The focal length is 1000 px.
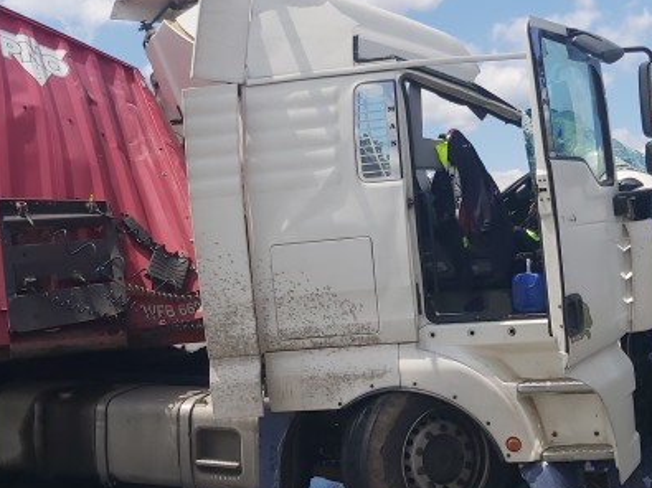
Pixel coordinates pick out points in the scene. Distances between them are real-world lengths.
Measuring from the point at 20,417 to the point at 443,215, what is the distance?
3.03 meters

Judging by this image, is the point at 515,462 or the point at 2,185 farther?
the point at 2,185

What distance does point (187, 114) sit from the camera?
5291 millimetres

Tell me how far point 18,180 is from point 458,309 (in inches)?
113

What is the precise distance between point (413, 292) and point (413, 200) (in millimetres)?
469

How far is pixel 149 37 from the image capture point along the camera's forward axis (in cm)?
678

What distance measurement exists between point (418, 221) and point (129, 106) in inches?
116

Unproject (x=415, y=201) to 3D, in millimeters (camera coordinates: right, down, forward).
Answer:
(456, -215, 5102)

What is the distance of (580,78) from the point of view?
17.4 feet

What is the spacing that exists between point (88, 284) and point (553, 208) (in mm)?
2951

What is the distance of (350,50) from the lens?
5.21m

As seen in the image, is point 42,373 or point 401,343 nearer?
point 401,343

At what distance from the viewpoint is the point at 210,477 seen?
565 centimetres

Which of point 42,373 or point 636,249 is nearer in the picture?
point 636,249

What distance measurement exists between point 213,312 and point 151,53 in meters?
2.29

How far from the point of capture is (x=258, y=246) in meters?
5.25

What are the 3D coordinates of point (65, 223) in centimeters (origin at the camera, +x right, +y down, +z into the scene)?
(-159, -13, 619)

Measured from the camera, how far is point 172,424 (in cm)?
582

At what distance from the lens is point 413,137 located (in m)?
5.22

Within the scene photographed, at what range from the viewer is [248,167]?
17.2 feet

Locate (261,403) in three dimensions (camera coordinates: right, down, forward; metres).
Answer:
(-0.34, 0.83, 5.28)
